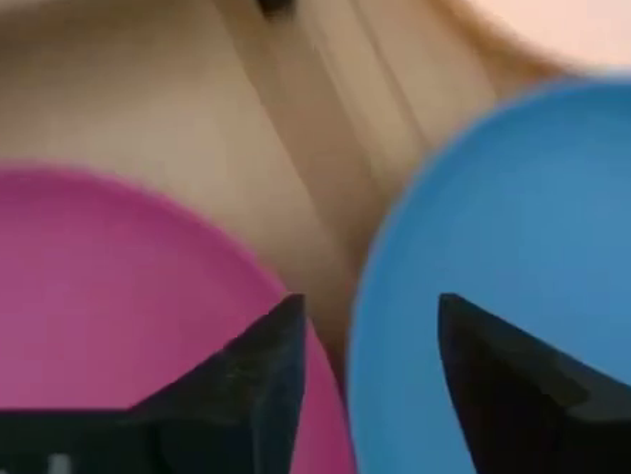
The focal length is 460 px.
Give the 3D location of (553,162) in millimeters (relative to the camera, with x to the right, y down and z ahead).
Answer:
(95, -29, 178)

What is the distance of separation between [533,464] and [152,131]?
0.502 feet

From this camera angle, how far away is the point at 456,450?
166 millimetres

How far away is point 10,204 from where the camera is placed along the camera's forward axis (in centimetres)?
15.8

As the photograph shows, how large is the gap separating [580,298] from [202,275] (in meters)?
0.147

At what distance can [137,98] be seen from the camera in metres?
0.167

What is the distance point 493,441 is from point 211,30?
16.3cm

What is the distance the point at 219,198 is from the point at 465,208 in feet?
0.300

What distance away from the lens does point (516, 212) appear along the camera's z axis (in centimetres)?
17.6

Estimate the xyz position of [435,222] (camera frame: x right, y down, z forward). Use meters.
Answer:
(0.044, -0.005, 0.167)

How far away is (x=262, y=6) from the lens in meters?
0.174

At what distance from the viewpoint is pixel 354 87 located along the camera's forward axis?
0.581 ft

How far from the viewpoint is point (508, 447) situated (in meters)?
0.072

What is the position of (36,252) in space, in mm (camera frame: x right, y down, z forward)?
(-94, 5, 158)

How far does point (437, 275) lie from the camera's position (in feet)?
0.551

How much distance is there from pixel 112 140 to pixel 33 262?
49mm

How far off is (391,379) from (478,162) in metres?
0.086

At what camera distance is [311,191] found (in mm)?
172
